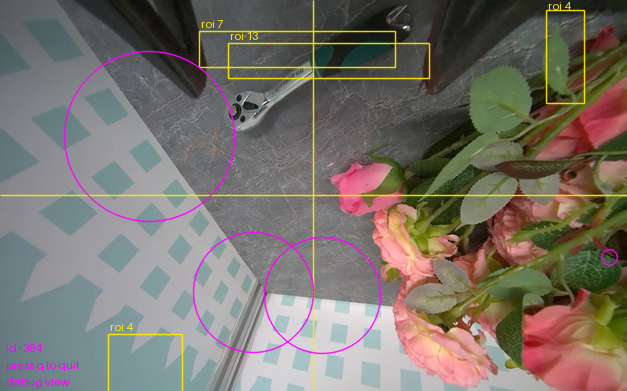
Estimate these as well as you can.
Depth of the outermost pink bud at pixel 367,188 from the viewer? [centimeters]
The distance between the lens and the outermost pink bud at pixel 367,188 is 18.2 centimetres.
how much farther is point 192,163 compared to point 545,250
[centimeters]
The additional distance from the camera to point 192,163, beyond point 545,250, is 11.7 centimetres.
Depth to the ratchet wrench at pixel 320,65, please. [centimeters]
The ratchet wrench at pixel 320,65 sits 15.0 centimetres from the camera.
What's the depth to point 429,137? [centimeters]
Point 429,137 appears at a camera distance of 18.4 centimetres.
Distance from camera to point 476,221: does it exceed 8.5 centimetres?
Yes
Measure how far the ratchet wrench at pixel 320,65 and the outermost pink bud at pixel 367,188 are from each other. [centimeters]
Straight-line distance, the ratchet wrench at pixel 320,65 to the outermost pink bud at pixel 367,188: 9.2 centimetres.
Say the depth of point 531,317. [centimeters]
From the look of it, point 531,317 is 15.7 centimetres from the camera.
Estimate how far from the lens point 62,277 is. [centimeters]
The camera's distance to point 62,277 comes out to 21.6 centimetres.
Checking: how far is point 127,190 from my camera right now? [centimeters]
The camera is separated from point 127,190 by 27.4 centimetres.
